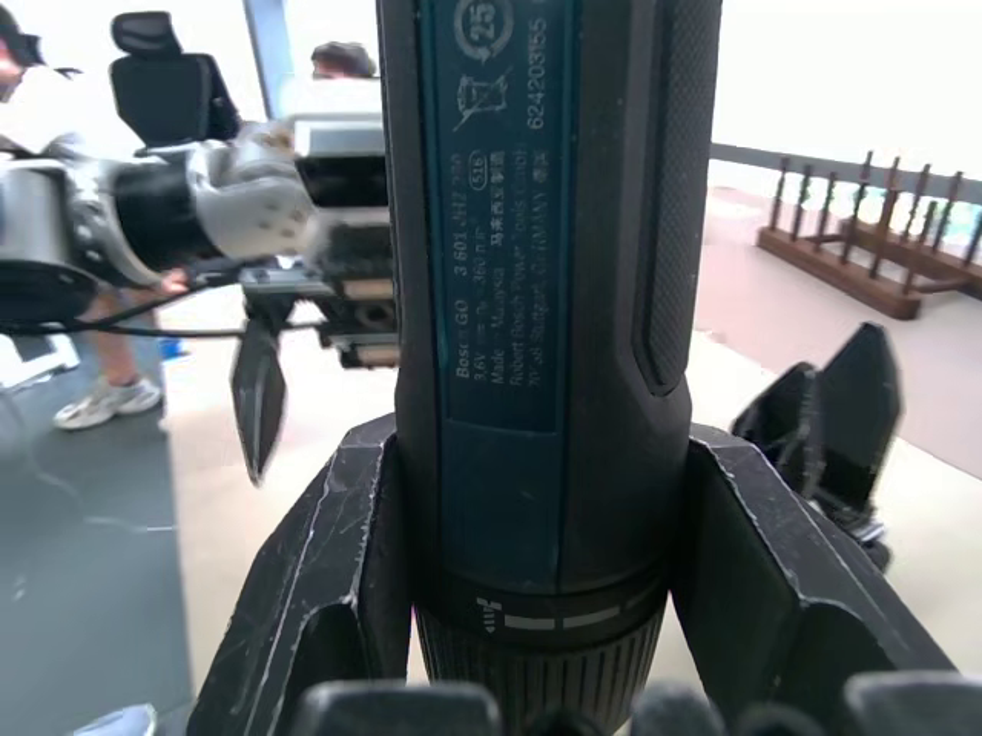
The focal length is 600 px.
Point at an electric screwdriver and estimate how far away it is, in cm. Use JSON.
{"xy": [550, 121], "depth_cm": 5.7}
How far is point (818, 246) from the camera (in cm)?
57.4
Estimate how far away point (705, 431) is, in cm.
8.2
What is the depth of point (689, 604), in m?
0.080
